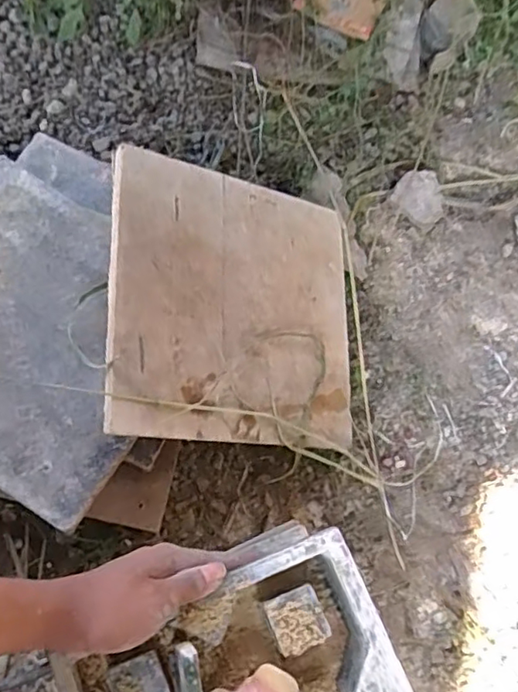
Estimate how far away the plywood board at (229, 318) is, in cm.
54.6
